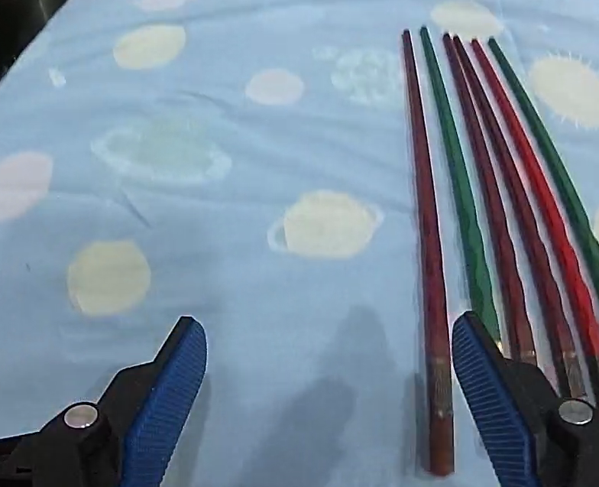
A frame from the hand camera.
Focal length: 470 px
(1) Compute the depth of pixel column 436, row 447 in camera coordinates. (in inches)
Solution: About 5.5 inches.
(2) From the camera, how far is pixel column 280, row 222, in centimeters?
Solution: I'd estimate 18.7 centimeters.
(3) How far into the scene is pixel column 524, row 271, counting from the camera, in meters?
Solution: Roughly 0.173 meters from the viewpoint.
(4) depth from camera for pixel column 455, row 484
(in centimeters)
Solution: I'd say 13.2 centimeters.
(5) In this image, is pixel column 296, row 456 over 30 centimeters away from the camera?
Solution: nope
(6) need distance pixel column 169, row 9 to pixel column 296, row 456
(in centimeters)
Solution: Somewhere around 27.5 centimeters.
